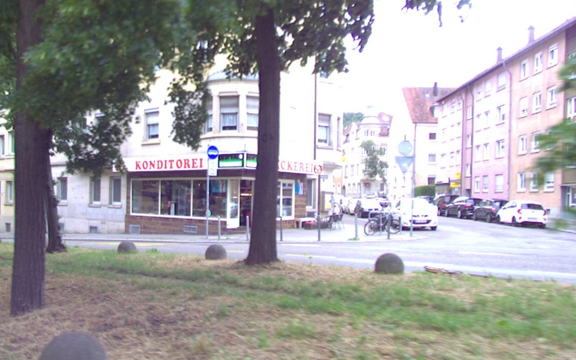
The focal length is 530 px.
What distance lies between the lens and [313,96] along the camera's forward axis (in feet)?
91.7

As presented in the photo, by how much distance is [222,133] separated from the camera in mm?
22817

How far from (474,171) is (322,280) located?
47.1 m

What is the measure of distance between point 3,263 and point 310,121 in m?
18.9

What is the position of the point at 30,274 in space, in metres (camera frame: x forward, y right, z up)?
(8.48, -4.40, -1.57)

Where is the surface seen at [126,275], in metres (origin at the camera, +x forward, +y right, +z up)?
(8.73, -2.78, -1.59)

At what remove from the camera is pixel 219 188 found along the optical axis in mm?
23521

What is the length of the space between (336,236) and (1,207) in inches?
1045

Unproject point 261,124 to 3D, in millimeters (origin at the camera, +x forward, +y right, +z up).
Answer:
(9504, -496, 958)

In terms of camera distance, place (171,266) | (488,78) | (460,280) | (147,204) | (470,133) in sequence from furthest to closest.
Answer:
1. (470,133)
2. (488,78)
3. (147,204)
4. (171,266)
5. (460,280)

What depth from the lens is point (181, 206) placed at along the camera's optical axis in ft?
82.7

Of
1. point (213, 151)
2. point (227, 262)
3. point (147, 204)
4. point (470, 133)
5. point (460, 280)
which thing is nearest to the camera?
point (460, 280)

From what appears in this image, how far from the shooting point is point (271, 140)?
9.45 metres

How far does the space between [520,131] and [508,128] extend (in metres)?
2.15

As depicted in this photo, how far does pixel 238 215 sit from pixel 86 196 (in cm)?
1006

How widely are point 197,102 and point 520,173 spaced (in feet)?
133

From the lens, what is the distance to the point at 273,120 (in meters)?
9.41

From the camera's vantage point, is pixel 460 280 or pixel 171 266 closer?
pixel 460 280

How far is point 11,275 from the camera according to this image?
331 inches

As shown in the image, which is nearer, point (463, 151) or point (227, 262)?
point (227, 262)

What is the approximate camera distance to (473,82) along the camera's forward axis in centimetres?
5256

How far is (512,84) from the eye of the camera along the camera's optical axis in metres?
44.4

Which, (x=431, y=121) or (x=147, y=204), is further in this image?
(x=431, y=121)
